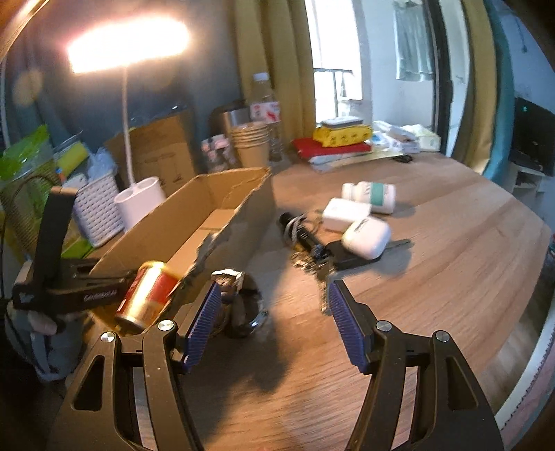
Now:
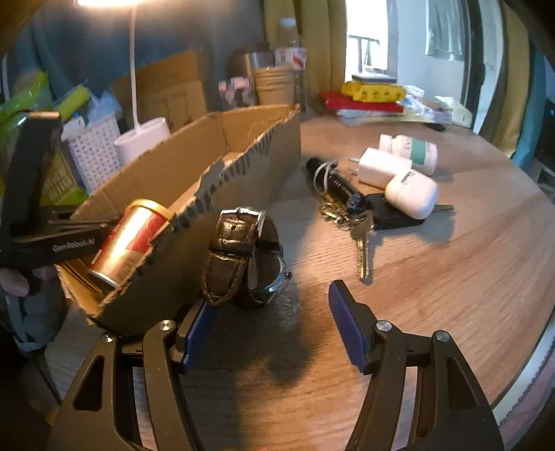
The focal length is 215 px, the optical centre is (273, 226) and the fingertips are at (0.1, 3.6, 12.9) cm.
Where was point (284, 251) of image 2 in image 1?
[262, 295]
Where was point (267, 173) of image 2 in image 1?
[246, 234]
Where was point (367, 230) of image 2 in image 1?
[326, 274]
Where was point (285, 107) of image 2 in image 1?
[259, 169]
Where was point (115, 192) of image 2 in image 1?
[123, 250]
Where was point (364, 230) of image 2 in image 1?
[324, 274]
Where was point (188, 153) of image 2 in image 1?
[181, 214]
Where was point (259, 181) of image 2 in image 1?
[240, 242]
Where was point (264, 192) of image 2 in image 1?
[246, 249]
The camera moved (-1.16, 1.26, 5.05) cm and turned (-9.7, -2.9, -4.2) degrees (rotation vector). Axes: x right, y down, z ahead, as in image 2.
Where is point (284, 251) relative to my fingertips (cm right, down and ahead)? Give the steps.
In image 1: (262, 295)
Lens distortion: too large to triangulate
Estimated depth ≈ 16.7 cm
Right of the camera = (x - centre x) × depth / focal length = (284 - 273) × 16.7 / 215 = 0.9 cm
Down from the camera = (y - centre y) × depth / focal length = (251 - 226) × 16.7 / 215 = 1.9 cm
From the fingertips = (right, down, depth) - fingertips = (0.9, 1.9, 16.7) - (0.1, 3.6, 12.9) = (0.8, -1.7, 3.8) cm
Between the fingers? no
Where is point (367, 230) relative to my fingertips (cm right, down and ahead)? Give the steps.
In image 1: (326, 274)
Lens distortion: too large to triangulate
Estimated depth ≈ 15.6 cm
Right of the camera ≈ 7.3 cm
Down from the camera ≈ 0.3 cm
From the fingertips = (right, down, depth) - fingertips = (7.3, 0.3, 15.6) - (0.1, 3.6, 12.9) = (7.2, -3.3, 2.7) cm
Between the fingers? no
